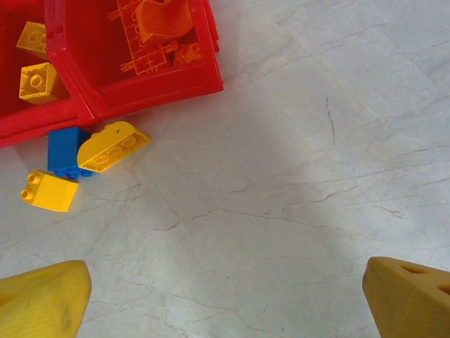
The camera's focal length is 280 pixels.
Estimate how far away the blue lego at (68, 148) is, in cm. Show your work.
Physical size ~ 4.9 cm
Edge pixels: (67, 128), (70, 178)
Size in pixels = sqrt((70 - 67)**2 + (178 - 128)**2) = 50 px
Distance = focal length * physical size / size in pixels = 280 * 4.9 / 50 = 27.4 cm
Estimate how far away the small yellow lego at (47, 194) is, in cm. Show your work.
Physical size ~ 3.2 cm
Edge pixels: (43, 207), (54, 175)
Size in pixels = sqrt((54 - 43)**2 + (207 - 175)**2) = 34 px
Distance = focal length * physical size / size in pixels = 280 * 3.2 / 34 = 26.4 cm
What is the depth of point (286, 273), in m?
0.23
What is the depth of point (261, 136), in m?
0.25
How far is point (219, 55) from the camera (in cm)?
27.4
